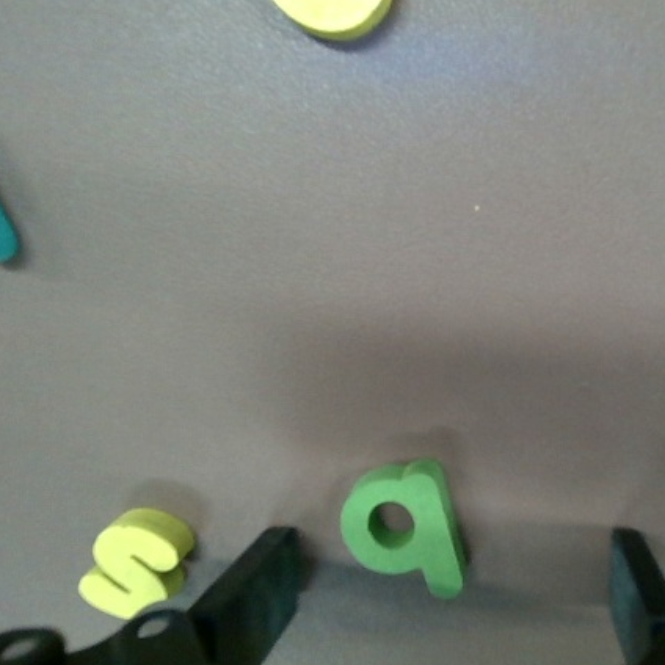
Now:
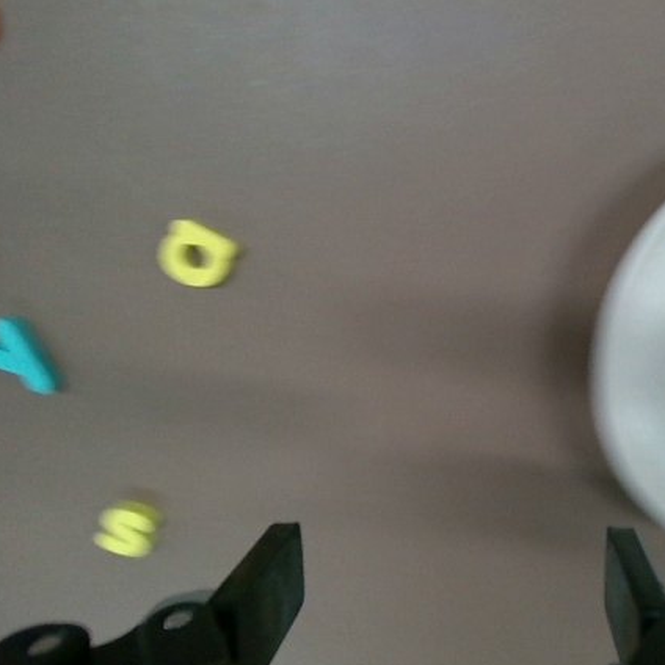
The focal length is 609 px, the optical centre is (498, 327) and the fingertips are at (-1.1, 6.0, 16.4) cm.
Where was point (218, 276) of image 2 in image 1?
[367, 15]
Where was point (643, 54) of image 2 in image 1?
out of view
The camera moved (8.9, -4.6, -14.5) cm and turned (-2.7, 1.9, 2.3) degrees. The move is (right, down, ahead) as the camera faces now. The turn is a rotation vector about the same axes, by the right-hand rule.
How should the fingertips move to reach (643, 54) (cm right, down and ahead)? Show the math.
In image 1: out of view, so can't triangulate
Estimated depth ≈ 24.6 cm
Right of the camera = (x − centre x) × depth ÷ focal length = (643 − 498) × 24.6 ÷ 609 = 5.9 cm
Down from the camera = (y − centre y) × depth ÷ focal length = (54 − 327) × 24.6 ÷ 609 = -11.0 cm
From the fingertips = (right, down, depth) − fingertips = (5.9, -11.0, 24.6) − (-1.1, 6.0, 16.4) = (7.0, -17.0, 8.2) cm
Would closing now pinch that exact spot? no
